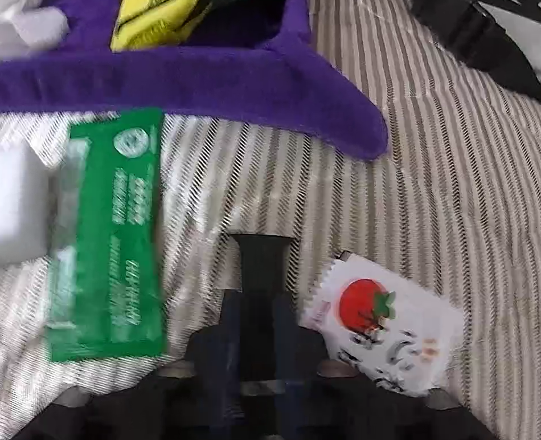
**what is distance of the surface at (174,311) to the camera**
Approx. 0.132 m.

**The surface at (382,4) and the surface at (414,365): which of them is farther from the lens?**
The surface at (382,4).

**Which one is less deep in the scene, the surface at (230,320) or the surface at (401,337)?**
The surface at (230,320).

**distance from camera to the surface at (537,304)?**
Approx. 0.136 m.

